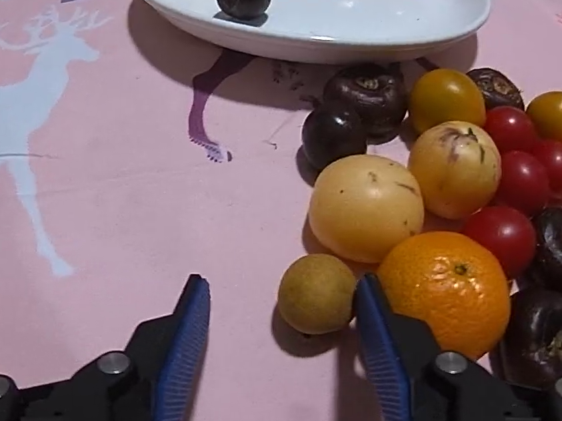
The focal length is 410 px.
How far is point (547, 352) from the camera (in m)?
0.110
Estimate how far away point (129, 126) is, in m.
0.195
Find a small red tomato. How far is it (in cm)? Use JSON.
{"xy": [505, 231], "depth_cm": 13.5}
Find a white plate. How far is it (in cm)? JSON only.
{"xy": [327, 14], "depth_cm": 25.7}
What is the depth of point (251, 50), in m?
0.206
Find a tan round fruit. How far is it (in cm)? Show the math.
Position in the image: (368, 207)
Endpoints: (311, 196), (422, 221)
Span in pixels = sqrt((422 - 311)^2 + (221 - 196)^2) = 114 px
Actual span: about 4.1 cm
Distance from the camera = focal length * actual span / span in pixels = 410 * 4.1 / 114 = 14.7 cm
